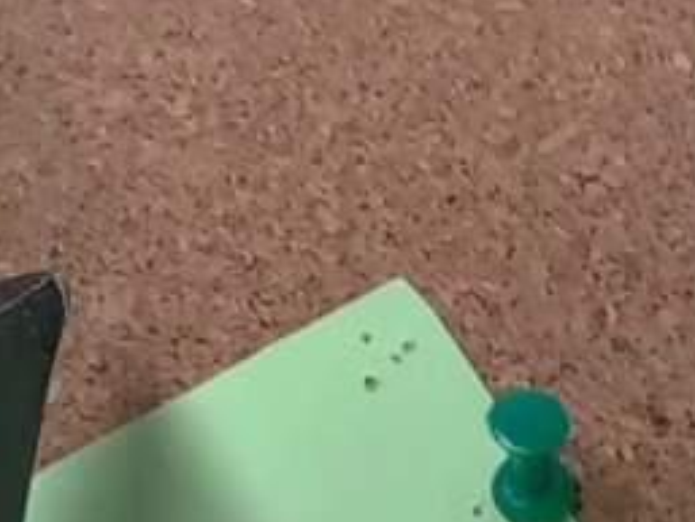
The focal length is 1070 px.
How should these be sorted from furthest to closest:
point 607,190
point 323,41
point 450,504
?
point 323,41 → point 607,190 → point 450,504

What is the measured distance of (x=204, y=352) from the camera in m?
0.120

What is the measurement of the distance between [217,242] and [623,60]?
5.7 centimetres

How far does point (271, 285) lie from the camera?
0.124 metres

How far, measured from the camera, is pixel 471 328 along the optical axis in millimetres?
117

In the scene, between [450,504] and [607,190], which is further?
[607,190]

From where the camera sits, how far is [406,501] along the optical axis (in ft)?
0.345

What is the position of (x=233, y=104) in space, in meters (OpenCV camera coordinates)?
(-0.016, -0.021, 0.142)

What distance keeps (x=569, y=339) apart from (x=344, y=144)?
0.039 m

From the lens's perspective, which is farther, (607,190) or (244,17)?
(244,17)

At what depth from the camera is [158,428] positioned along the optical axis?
0.114 meters

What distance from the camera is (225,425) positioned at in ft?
0.370

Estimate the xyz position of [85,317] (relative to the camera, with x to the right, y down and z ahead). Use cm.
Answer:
(-3.1, 0.7, 12.6)

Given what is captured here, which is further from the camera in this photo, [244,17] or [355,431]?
[244,17]

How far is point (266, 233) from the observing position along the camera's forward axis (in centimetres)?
12.9

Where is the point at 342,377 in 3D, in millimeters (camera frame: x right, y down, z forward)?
(-1, 12, 114)

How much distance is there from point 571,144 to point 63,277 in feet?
0.210

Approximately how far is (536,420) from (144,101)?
7.7cm

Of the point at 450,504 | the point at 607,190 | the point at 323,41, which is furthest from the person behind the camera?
the point at 323,41

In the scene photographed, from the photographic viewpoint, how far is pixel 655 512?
0.102m

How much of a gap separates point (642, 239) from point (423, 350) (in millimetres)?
28

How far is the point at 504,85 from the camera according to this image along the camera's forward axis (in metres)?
0.136
